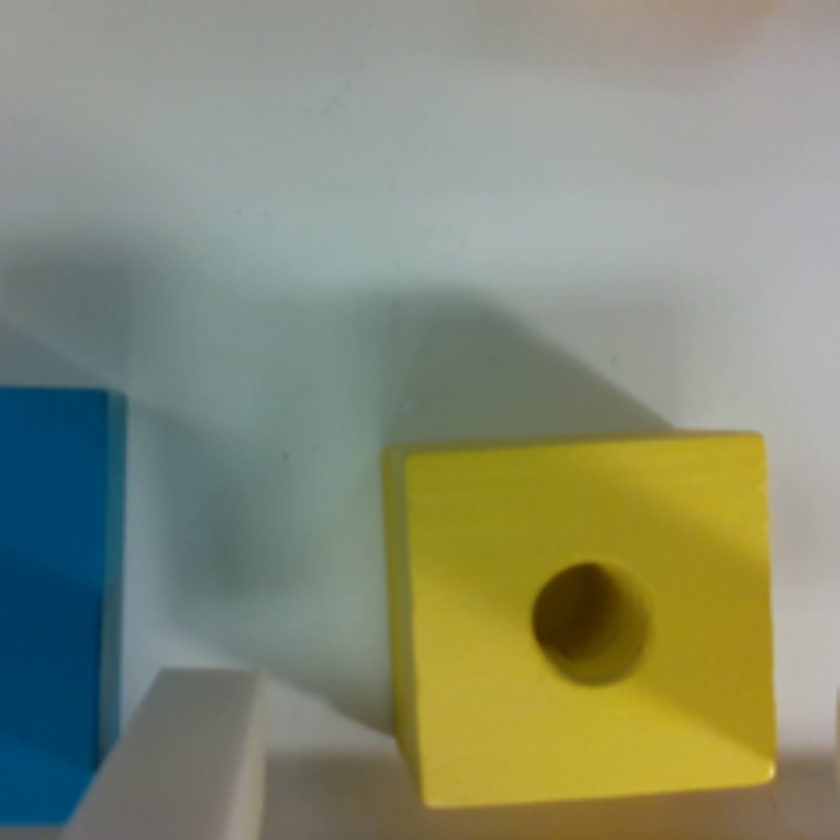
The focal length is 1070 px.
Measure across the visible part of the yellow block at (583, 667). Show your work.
Physical size ≈ 4.9 cm
Opposite edges: (573, 438), (589, 795)
Size in pixels = √((589 - 573)² + (795 - 438)²) = 357 px
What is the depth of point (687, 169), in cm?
17.7
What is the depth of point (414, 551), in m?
0.146
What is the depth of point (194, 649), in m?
0.176
